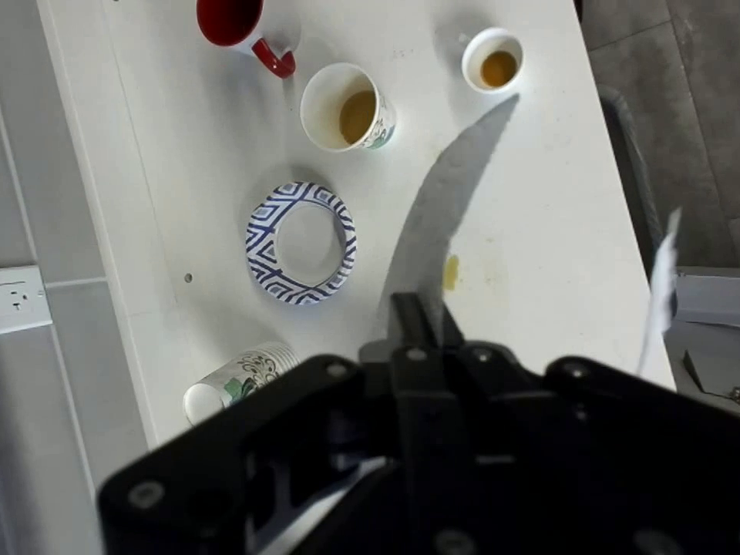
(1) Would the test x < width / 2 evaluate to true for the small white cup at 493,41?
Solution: no
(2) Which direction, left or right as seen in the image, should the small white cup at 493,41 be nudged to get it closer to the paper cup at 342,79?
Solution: left
